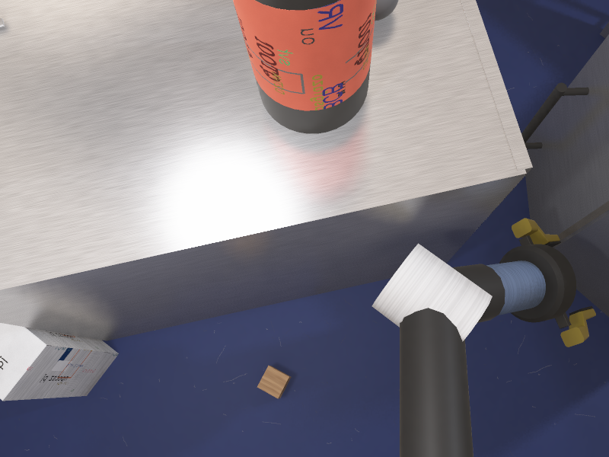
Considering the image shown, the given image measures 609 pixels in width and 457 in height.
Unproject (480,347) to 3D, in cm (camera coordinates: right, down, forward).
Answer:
(23.1, 15.6, 75.0)

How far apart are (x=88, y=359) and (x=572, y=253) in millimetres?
604

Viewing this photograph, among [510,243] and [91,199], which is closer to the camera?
[91,199]

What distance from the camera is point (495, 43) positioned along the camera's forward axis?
86.2 cm

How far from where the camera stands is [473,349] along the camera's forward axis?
751 millimetres

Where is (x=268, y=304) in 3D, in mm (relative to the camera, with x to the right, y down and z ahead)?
(-49, 103, 774)

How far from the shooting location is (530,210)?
2.579ft

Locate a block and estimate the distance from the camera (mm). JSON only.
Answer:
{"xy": [274, 381], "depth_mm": 726}

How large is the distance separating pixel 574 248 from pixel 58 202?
568 mm

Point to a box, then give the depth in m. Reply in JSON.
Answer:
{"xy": [49, 363], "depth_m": 0.617}

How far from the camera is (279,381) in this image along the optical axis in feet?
2.380

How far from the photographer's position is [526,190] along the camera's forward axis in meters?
0.801

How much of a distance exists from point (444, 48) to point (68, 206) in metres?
0.323

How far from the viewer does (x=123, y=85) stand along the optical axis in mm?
470

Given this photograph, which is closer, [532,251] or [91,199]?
[91,199]

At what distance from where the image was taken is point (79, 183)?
17.71 inches

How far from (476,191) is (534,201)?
1.202ft

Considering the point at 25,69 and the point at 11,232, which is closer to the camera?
the point at 11,232

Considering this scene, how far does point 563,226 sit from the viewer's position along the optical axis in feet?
2.200
